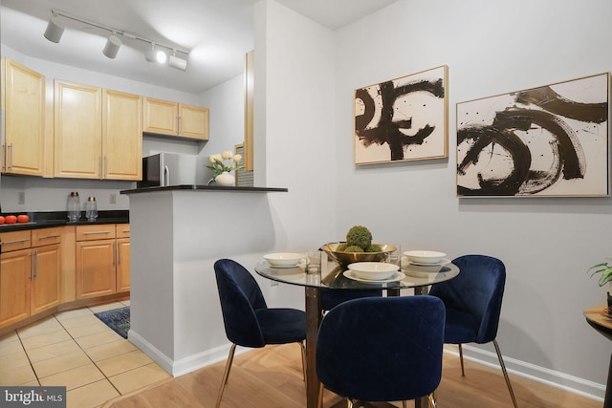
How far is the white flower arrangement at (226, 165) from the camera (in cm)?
290.6
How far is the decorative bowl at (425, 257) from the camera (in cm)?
194.1
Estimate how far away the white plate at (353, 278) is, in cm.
157.5
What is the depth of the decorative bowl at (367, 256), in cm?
179.7
